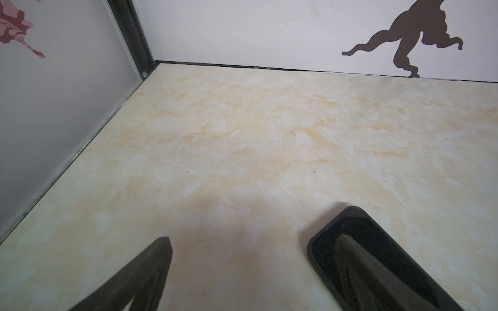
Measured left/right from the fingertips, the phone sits 98 mm right.
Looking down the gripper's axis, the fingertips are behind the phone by 55 mm.
